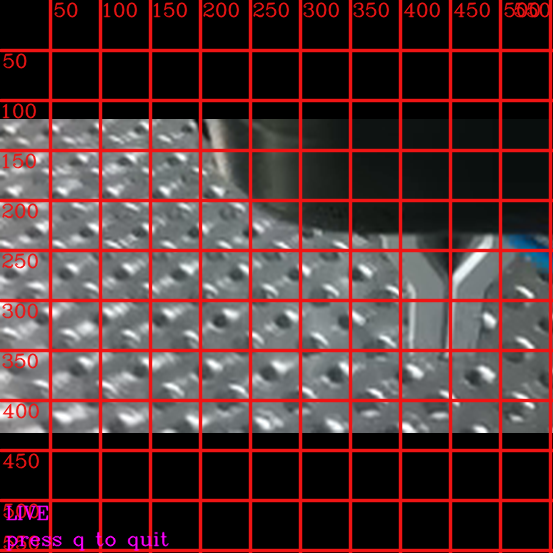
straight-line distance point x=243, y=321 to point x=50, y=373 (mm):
60
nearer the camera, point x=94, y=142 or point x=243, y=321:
point x=243, y=321
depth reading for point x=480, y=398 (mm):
223
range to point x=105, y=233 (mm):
306
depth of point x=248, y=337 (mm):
258
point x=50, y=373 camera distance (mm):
264
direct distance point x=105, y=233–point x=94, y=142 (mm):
58
